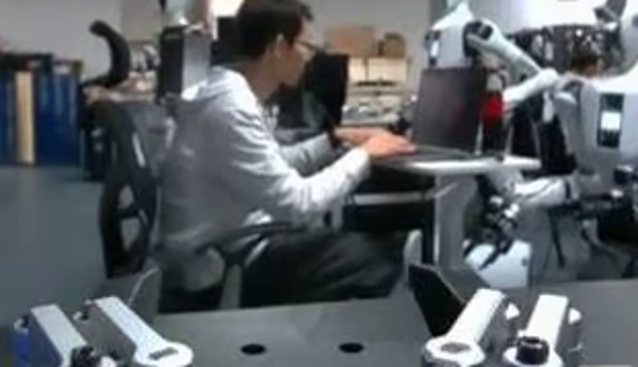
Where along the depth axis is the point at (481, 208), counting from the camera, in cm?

The point at (481, 208) sits about 226.4 cm away.

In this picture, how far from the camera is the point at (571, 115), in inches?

It's 87.2 in away.

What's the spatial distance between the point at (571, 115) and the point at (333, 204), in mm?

~957 mm

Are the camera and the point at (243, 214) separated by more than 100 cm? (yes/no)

Yes

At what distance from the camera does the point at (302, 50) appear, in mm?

Approximately 1821 mm.

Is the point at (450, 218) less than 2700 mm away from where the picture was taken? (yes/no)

Yes

